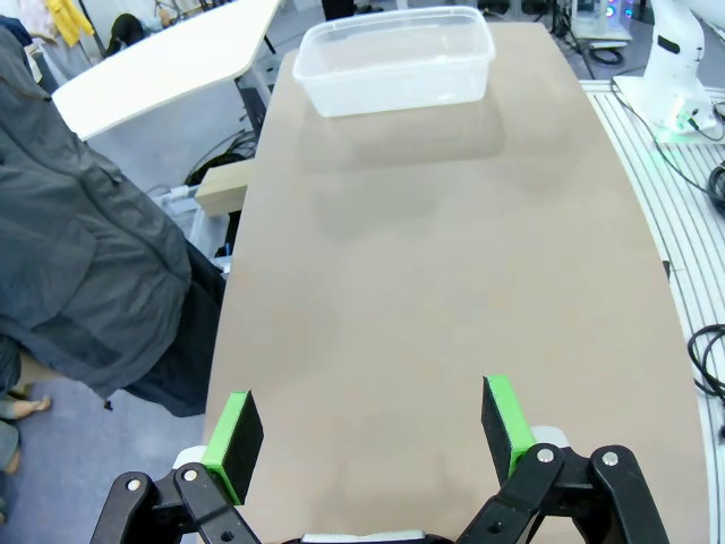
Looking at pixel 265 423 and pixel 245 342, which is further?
pixel 245 342

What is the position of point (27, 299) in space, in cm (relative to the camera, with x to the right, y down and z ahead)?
(-45.0, 2.8, 41.7)

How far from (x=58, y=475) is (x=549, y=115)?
234.1cm

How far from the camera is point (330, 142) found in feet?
2.167

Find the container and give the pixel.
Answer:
[398,58]

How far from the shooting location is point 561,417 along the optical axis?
0.390m

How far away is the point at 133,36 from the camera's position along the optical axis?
2.928m

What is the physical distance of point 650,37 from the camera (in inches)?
81.11

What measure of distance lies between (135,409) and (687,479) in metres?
1.858

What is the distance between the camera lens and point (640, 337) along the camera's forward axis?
1.338 ft

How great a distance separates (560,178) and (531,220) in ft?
0.303

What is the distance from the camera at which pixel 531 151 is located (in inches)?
22.40

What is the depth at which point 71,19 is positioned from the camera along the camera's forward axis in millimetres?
2404

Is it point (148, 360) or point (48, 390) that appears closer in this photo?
point (148, 360)

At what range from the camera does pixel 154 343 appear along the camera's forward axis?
610mm

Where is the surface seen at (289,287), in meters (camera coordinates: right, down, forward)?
(-0.100, 0.012, 0.539)

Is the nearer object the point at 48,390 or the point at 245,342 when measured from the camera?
the point at 245,342

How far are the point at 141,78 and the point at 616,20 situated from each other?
277.8 cm
